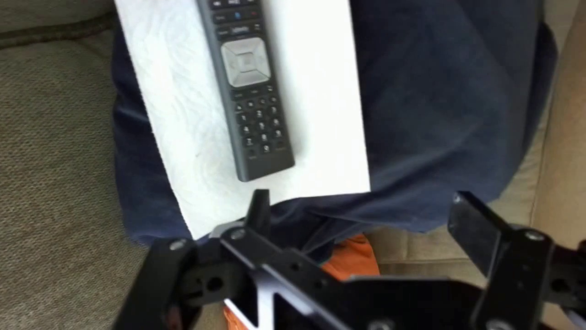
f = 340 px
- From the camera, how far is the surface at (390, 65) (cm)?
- 29.7 centimetres
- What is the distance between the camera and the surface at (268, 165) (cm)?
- 27.0 centimetres
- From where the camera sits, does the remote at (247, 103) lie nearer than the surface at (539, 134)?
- yes
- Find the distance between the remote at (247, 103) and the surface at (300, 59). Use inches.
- 2.1 inches
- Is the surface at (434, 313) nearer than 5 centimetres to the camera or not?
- no
